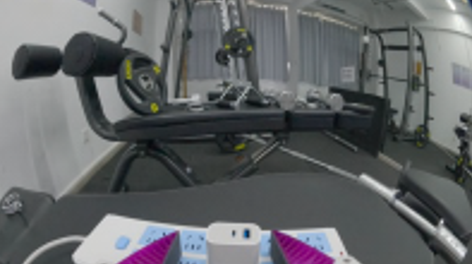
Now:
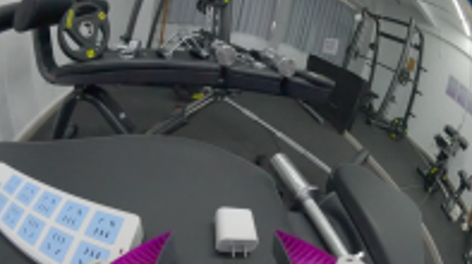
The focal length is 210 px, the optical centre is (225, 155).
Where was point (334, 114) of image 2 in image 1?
[365, 139]
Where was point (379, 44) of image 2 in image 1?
[386, 58]
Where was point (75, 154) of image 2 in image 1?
[213, 197]
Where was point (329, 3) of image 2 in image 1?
[332, 31]
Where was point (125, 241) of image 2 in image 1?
[336, 243]
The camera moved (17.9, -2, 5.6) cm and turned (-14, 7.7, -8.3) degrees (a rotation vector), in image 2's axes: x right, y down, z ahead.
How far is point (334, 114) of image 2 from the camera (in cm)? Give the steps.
Match in image 1: (365, 139)
Lens distortion: too large to triangulate
Estimated depth: about 221.7 cm
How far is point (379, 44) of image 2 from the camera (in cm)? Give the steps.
Match in image 1: (386, 58)
Lens distortion: too large to triangulate
Estimated depth: about 343.5 cm
